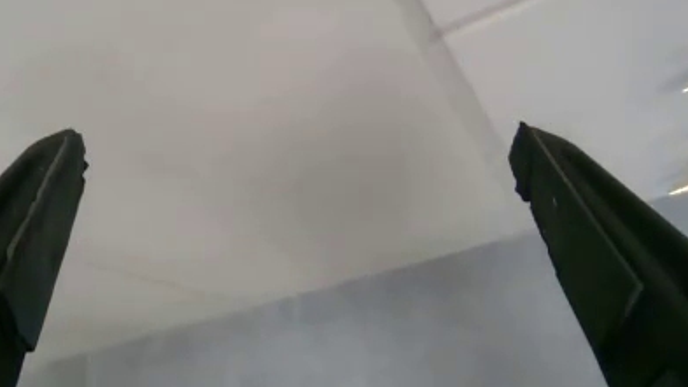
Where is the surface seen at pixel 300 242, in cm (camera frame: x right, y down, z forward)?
(-4.6, 4.9, 57.9)

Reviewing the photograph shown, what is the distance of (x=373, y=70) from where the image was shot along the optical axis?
1.137 feet

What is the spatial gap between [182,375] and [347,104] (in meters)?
0.803

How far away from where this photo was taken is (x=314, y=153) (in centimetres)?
42.0

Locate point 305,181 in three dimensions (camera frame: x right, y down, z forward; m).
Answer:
(-0.032, -0.010, 0.459)

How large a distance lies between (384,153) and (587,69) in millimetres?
148

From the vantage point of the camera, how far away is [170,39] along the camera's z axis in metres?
0.275

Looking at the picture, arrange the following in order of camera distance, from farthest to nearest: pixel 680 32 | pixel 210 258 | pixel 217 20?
pixel 210 258, pixel 680 32, pixel 217 20

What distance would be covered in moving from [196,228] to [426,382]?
1.568 ft

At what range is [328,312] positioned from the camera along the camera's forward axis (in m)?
0.926

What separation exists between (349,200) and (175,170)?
16.9 cm

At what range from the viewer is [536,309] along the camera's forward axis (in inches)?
31.50

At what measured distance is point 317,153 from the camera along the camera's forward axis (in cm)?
42.2

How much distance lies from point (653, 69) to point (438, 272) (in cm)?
49.2

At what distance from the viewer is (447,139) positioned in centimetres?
44.9

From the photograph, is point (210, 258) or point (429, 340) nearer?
point (210, 258)

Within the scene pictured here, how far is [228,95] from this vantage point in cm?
33.1

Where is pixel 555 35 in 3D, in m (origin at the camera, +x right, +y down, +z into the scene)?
(0.126, -0.096, 0.359)

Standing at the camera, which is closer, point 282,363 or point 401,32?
point 401,32

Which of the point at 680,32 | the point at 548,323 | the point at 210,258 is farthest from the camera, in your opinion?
the point at 548,323

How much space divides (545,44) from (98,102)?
0.271 metres

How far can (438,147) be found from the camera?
0.458m
